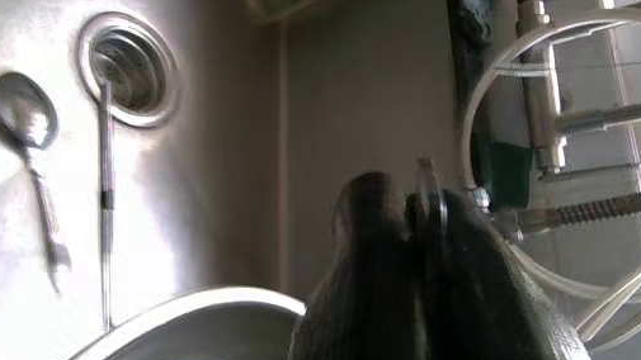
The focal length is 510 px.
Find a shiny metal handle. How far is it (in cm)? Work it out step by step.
Pixel: (59, 260)
Edges: (31, 150), (62, 273)
Apparent span = √((62 − 31)² + (273 − 150)²) = 127 px
Actual span ≈ 9.5 cm
Depth = focal length × actual span / apparent span = 510 × 9.5 / 127 = 38.1 cm
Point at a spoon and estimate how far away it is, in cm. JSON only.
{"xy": [22, 112], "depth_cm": 37.5}
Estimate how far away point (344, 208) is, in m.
0.087
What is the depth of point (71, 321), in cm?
37.7
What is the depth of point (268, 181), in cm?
59.5
